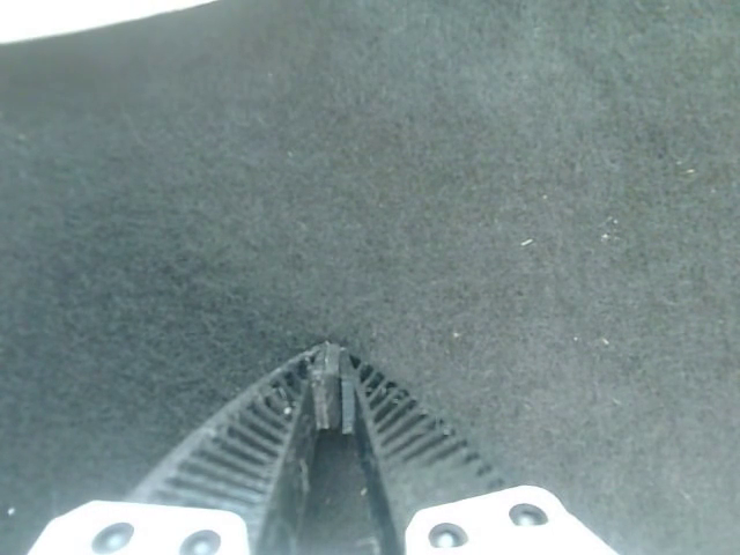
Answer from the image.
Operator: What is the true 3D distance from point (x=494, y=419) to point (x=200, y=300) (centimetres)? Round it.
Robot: 8
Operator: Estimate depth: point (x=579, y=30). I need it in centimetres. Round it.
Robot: 13
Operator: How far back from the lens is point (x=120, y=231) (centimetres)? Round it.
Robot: 13
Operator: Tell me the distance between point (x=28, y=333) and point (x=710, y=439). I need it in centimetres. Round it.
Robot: 17
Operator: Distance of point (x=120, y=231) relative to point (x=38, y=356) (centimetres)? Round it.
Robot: 4
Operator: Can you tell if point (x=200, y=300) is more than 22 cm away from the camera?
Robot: no
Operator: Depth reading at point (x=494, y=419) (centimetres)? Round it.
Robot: 13
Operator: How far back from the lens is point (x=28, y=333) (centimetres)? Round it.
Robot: 13
